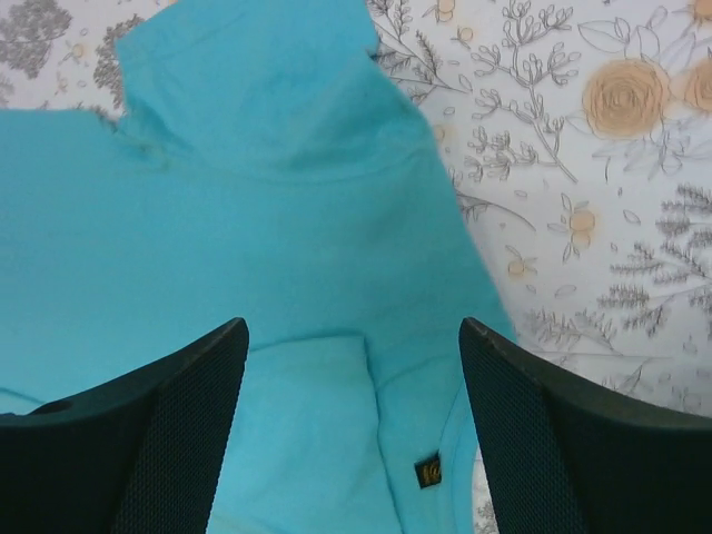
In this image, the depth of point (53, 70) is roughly 0.317 metres.
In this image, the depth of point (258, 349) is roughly 0.294 metres.
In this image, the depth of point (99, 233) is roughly 0.325 metres.
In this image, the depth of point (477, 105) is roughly 0.243 metres.
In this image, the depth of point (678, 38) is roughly 0.214 metres.
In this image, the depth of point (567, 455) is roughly 0.073 metres.
